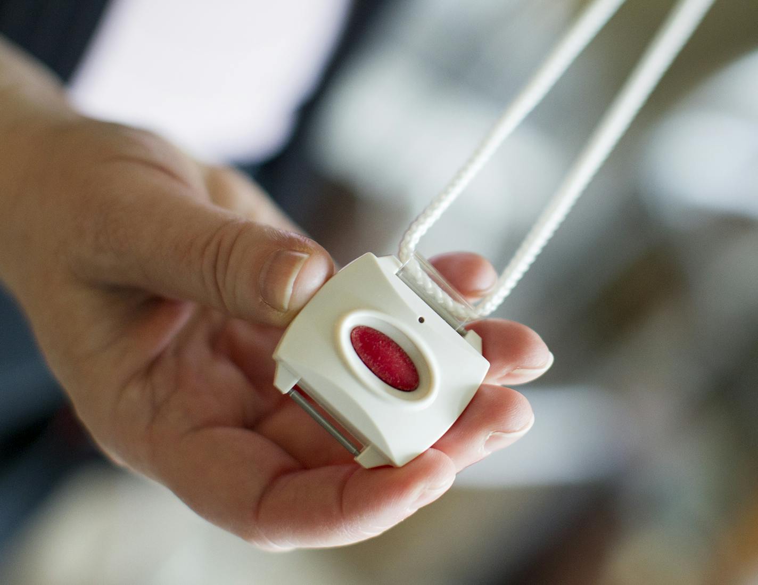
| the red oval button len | 0.016 m. |
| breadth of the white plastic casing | 0.035 m. |
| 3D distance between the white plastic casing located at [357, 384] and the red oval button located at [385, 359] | 0.008 m. |
